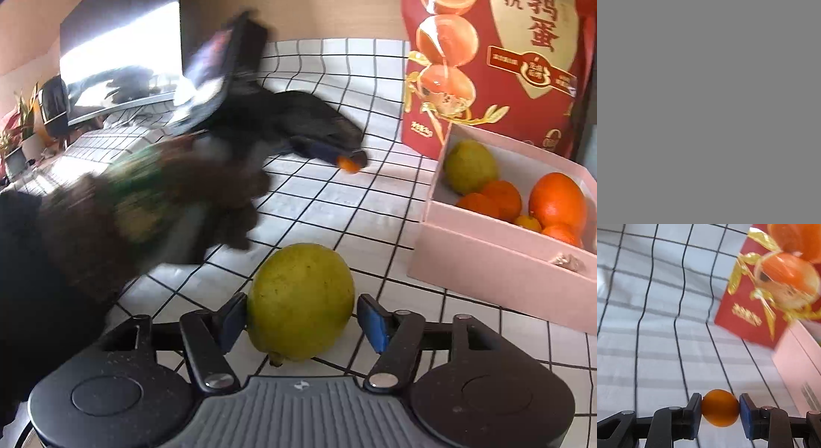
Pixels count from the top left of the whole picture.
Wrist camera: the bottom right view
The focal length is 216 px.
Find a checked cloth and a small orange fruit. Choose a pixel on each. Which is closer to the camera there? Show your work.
Checked cloth: pixel (602, 306), depth ≈ 21.5 cm
Small orange fruit: pixel (720, 408), depth ≈ 13.1 cm
Depths: 13.1 < 21.5
Answer: small orange fruit
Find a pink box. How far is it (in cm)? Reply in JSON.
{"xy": [804, 375], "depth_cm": 22.1}
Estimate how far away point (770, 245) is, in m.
0.235
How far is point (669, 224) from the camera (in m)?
0.254
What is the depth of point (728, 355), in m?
0.263
